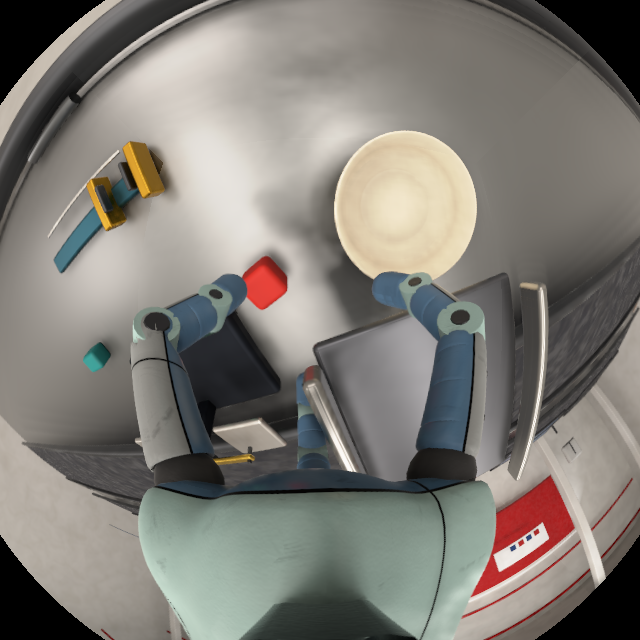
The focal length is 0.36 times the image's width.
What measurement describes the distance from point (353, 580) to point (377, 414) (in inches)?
6.43

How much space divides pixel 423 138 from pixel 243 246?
0.609 ft

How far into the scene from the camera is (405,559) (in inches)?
0.67

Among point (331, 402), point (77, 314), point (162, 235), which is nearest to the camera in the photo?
point (331, 402)

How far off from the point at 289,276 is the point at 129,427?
504mm

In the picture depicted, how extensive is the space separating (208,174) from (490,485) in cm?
625.2

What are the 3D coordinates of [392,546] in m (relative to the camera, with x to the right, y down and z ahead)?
(0.009, 0.028, 0.018)

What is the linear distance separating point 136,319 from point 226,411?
0.328 m

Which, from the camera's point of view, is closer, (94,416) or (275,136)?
(275,136)

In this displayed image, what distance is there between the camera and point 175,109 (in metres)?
0.117

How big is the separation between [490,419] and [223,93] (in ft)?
1.281

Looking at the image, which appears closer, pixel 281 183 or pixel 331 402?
pixel 331 402

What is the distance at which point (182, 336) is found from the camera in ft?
0.239

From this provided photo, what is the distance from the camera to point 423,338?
0.498ft

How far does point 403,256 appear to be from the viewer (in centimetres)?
21.6

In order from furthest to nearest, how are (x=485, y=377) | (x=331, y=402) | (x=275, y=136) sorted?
1. (x=275, y=136)
2. (x=331, y=402)
3. (x=485, y=377)

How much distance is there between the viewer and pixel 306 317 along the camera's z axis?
25.8cm

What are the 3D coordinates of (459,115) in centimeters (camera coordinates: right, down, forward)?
(14.6, -21.4, 14.3)

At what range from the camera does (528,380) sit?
0.458 ft

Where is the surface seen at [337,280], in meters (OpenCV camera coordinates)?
(0.018, -0.041, 0.238)

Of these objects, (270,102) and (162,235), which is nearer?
(270,102)

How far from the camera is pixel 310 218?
19.9 centimetres

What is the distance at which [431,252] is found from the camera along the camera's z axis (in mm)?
209
